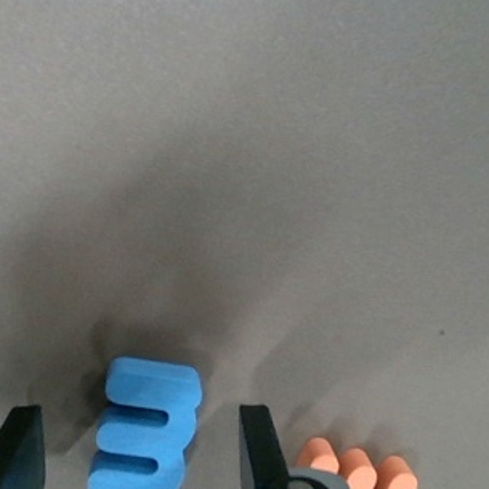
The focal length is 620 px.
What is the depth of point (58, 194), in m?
0.147
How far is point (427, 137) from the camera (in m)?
0.151
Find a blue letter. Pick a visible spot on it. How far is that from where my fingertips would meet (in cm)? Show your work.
Where the fingertips would meet: pixel (139, 435), depth ~ 16.4 cm
Blue letter: pixel (145, 433), depth ~ 15.4 cm
Forward = object depth - fingertip depth = 15.4 - 16.4 = -1.0 cm
Right of the fingertips ~ 0.2 cm
Down from the fingertips ~ -0.4 cm
Straight-line distance = sqrt(forward**2 + right**2 + down**2) = sqrt((-1.0)**2 + 0.2**2 + (-0.4)**2) = 1.1 cm
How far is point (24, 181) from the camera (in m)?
0.146
